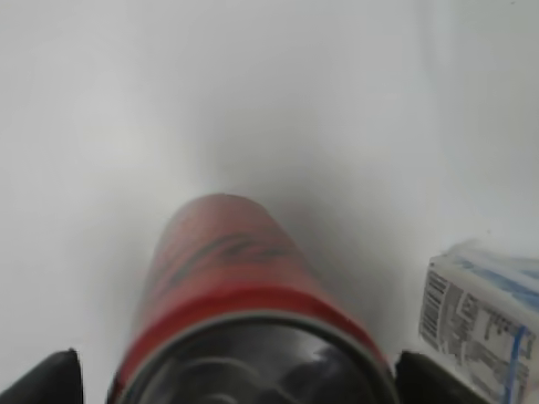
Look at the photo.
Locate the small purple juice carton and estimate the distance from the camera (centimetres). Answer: Not in this picture
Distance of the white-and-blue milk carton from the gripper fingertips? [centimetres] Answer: 10.4 cm
